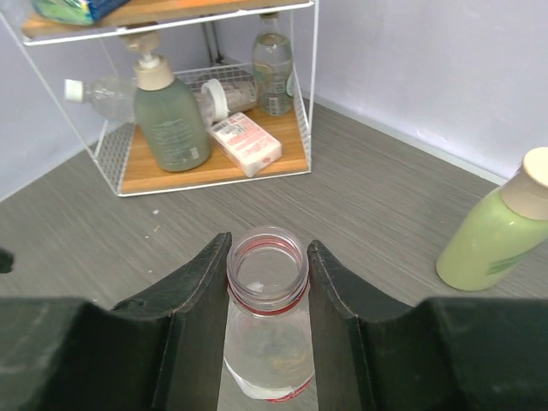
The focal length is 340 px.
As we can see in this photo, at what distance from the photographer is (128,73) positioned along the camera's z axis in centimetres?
64.6

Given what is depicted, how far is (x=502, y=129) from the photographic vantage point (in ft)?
1.568

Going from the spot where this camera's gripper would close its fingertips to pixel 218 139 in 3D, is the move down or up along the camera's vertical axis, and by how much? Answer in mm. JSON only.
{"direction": "up", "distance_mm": 119}

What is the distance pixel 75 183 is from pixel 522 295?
64.4 centimetres

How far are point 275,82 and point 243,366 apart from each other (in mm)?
465

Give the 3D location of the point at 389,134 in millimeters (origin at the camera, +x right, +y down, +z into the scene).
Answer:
(196, -121, 575)

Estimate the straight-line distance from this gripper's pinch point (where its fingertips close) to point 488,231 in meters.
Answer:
0.261

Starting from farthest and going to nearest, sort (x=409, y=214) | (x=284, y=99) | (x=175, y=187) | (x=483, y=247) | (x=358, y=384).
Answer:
(x=284, y=99), (x=175, y=187), (x=409, y=214), (x=483, y=247), (x=358, y=384)

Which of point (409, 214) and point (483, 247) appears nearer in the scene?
point (483, 247)

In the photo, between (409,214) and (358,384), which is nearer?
(358,384)

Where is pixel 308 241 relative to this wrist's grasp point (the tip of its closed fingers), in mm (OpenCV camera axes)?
(47, 31, 298)

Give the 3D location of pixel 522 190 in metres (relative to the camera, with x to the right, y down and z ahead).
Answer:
(0.208, -0.012, 0.279)

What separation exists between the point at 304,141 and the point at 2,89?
474 millimetres

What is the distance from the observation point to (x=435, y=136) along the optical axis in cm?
55.5

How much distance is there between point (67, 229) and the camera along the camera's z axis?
48.2cm

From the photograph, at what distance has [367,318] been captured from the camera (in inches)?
2.44

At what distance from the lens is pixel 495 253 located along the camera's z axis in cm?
32.0

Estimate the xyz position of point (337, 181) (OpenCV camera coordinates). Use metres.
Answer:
(0.095, -0.036, 0.509)

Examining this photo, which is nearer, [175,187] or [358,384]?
[358,384]

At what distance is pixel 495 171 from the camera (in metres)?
0.520

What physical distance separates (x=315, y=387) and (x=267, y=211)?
9.18 inches

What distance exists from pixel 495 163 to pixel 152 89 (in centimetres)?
51.2

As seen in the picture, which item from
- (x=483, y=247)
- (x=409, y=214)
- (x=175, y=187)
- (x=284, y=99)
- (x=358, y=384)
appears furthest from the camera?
(x=284, y=99)

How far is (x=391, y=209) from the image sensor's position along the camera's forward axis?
471mm

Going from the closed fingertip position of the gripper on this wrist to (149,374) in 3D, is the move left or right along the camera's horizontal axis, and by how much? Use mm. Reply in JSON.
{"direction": "left", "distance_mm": 19}

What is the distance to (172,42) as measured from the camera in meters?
0.692

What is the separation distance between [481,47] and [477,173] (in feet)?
0.608
